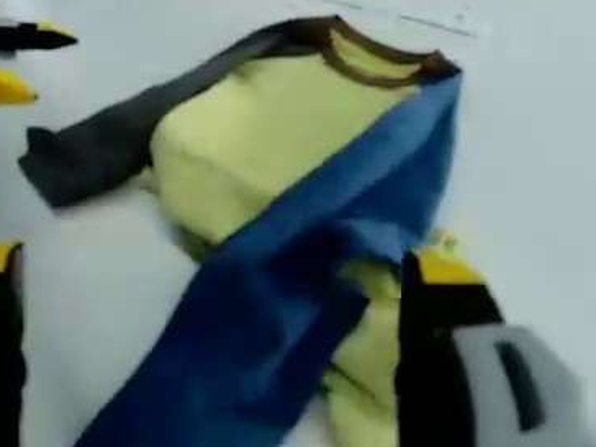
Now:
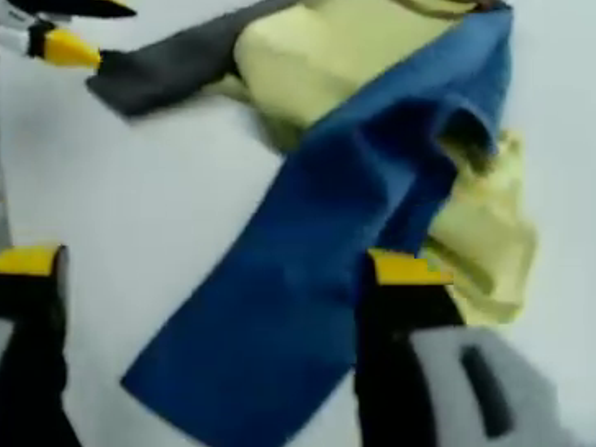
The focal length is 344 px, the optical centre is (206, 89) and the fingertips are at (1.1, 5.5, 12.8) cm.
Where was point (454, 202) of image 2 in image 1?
[362, 332]
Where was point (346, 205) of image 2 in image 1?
[247, 337]
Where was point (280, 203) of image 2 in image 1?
[192, 319]
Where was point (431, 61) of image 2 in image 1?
[357, 161]
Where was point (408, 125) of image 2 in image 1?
[316, 252]
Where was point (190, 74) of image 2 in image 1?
[113, 162]
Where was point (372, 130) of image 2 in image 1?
[275, 261]
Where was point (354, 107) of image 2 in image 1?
[261, 230]
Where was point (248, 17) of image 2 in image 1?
[171, 97]
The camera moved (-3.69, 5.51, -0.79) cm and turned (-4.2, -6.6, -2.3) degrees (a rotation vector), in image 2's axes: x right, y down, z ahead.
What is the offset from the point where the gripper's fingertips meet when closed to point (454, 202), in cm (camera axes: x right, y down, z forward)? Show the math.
In image 1: (362, 332)
Lens distortion: too large to triangulate
Depth by eye ~ 13.3 cm
Right of the camera ~ 12.4 cm
Down from the camera ~ 5.7 cm
From the fingertips = (right, down, depth) - fingertips = (12.4, 5.7, 13.3) - (1.1, 5.5, 12.8) = (11.3, 0.2, 0.5) cm
If I closed now, would that point be between the fingertips? no
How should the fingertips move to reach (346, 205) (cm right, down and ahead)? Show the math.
In image 1: (247, 337)
Lens distortion: too large to triangulate
Depth by eye ~ 14.5 cm
Right of the camera ~ 6.5 cm
Down from the camera ~ 5.4 cm
From the fingertips = (right, down, depth) - fingertips = (6.5, 5.4, 14.5) - (1.1, 5.5, 12.8) = (5.4, -0.1, 1.7) cm
If I closed now, would that point be between the fingertips? no
